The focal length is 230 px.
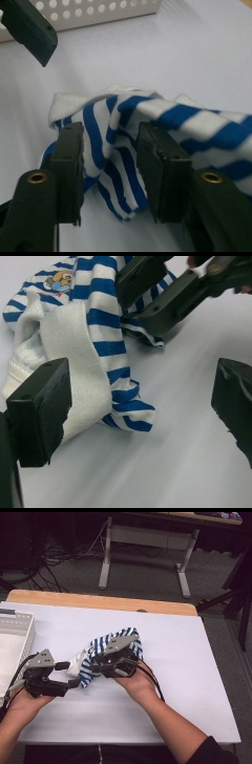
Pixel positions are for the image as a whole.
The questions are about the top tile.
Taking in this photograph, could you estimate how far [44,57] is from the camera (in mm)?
136

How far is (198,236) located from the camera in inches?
2.77

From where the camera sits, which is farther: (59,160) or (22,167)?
(22,167)

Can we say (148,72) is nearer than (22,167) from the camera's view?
No

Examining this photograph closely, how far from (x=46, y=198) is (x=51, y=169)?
0.013 m

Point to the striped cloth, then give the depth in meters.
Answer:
(206, 142), 0.093 meters

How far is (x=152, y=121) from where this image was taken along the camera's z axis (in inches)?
3.99

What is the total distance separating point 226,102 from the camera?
0.827 ft

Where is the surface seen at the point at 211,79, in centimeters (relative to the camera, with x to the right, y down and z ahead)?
(9.3, -5.2, 26.9)

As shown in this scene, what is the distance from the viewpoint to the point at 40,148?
0.190 m

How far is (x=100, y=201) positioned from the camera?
0.572 feet

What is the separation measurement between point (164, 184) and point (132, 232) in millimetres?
106

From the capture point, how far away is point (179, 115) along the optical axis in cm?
9.8

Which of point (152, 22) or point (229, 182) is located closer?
point (229, 182)

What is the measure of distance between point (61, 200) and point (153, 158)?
0.036m

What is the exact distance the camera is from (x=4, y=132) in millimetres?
193

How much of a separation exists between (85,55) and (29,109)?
9.6cm

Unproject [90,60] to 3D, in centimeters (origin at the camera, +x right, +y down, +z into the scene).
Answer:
(-4.1, -7.5, 25.9)
